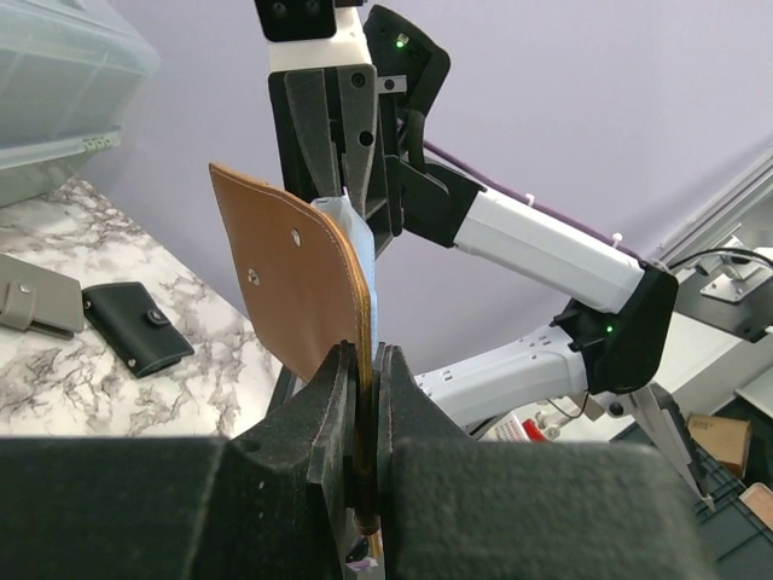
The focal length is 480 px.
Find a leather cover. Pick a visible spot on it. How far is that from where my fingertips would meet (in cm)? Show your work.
Where the fingertips would meet: pixel (369, 356), depth ≈ 14.9 cm
Leather cover: pixel (122, 311), depth ≈ 47.8 cm
Forward = object depth - fingertip depth = 47.8 - 14.9 = 32.9 cm
Right of the fingertips ≈ -26.6 cm
Down from the fingertips ≈ -0.3 cm
Total distance = sqrt(forward^2 + right^2 + down^2) = sqrt(32.9^2 + (-26.6)^2 + (-0.3)^2) = 42.3 cm
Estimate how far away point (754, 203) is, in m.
0.70
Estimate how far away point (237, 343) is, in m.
0.65
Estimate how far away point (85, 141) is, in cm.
46.8
